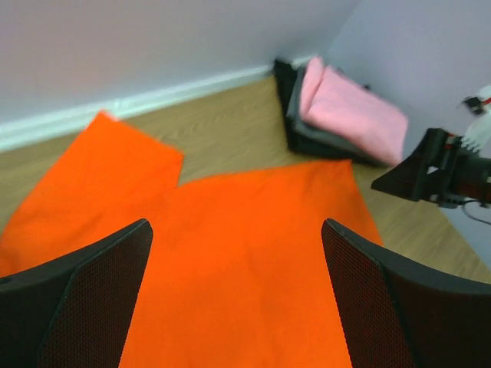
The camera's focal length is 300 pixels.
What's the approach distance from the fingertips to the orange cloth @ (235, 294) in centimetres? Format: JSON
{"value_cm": 7.8}
